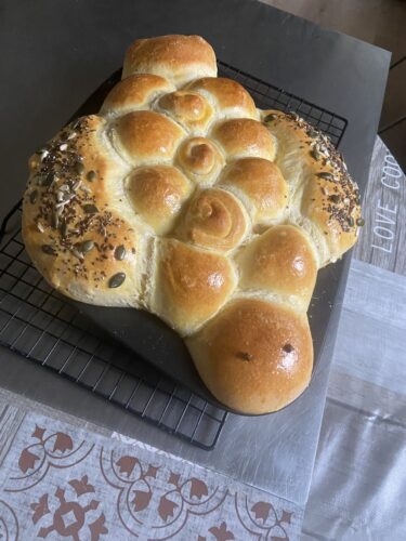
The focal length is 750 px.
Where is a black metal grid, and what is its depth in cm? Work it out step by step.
Pixel: (287, 103)
Endpoints: (218, 67), (343, 131)
Apparent size = sqrt((343 - 218)^2 + (131 - 67)^2) = 140 px
Real size: about 16.1 cm
Depth = focal length * real size / apparent size = 750 * 16.1 / 140 = 86.3 cm
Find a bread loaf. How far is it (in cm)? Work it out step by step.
Pixel: (195, 218)
Endpoints: (104, 104), (312, 364)
Apparent size = sqrt((312 - 104)^2 + (364 - 104)^2) = 333 px
Real size: about 26.9 cm
Depth = focal length * real size / apparent size = 750 * 26.9 / 333 = 60.6 cm
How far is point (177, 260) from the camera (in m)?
0.592
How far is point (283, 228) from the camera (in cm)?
62.1
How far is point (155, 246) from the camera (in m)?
0.603
